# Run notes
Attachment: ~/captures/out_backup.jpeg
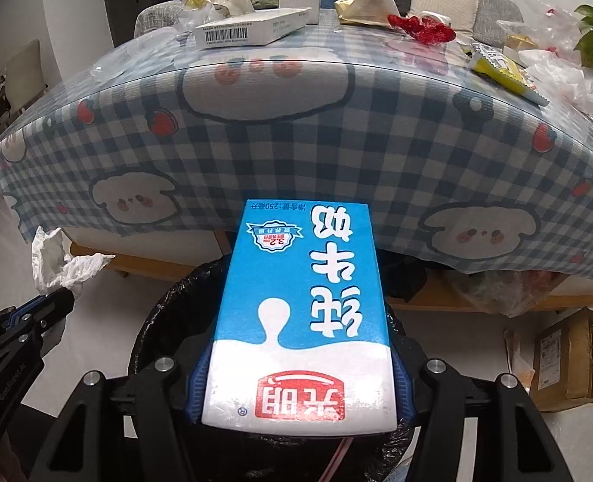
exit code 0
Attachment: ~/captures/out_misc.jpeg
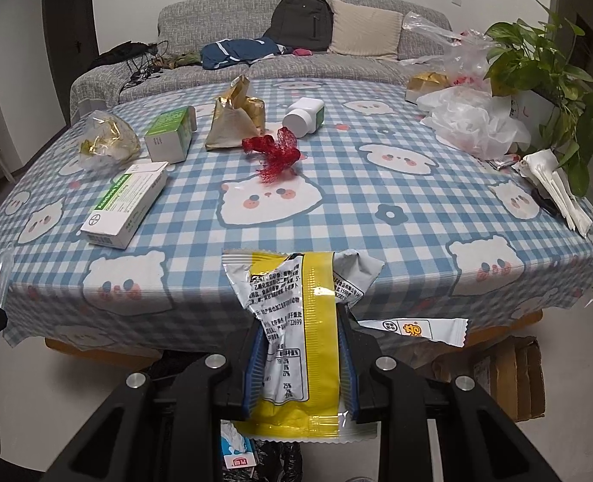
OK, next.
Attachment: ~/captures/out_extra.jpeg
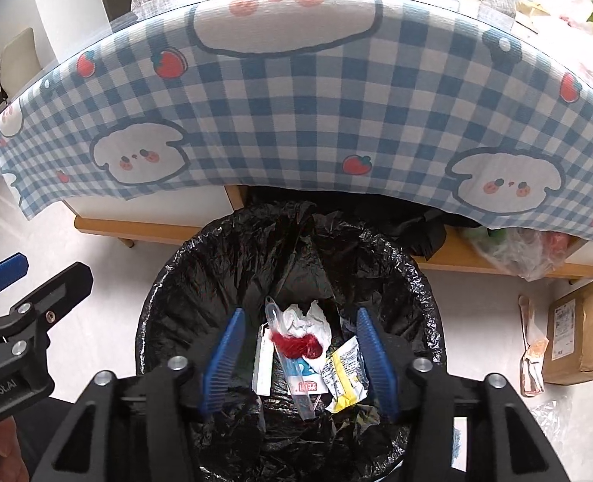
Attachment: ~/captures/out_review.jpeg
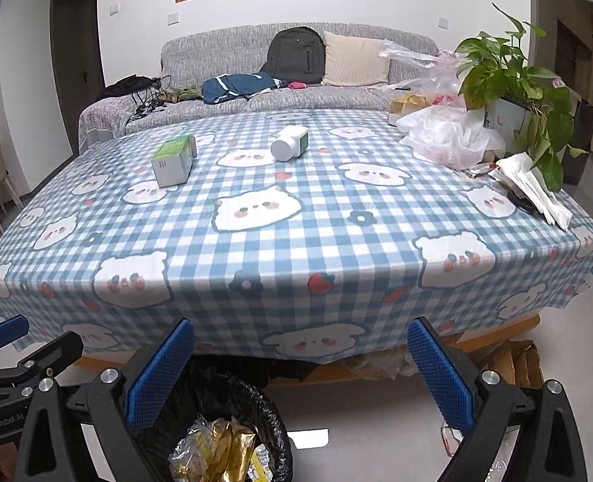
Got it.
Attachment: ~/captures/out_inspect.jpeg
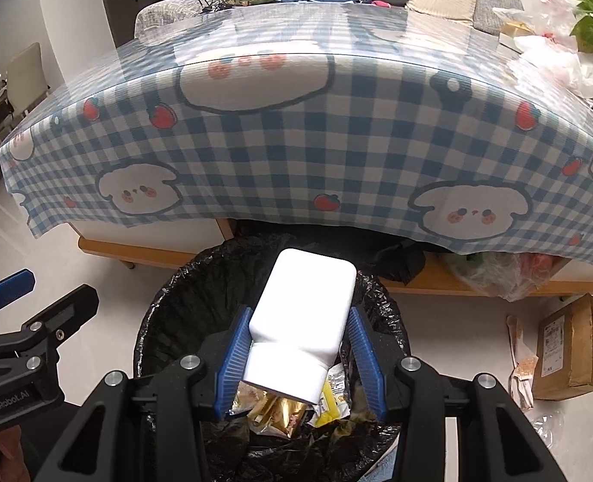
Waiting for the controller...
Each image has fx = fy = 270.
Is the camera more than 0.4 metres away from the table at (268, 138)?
No

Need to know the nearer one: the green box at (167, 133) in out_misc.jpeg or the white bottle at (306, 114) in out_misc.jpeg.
The green box

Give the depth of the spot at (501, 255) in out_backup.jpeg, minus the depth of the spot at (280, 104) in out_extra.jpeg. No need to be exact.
0.05 metres

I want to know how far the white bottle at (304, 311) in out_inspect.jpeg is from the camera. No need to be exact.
0.11 metres

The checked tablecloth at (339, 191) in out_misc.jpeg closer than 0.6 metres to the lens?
Yes

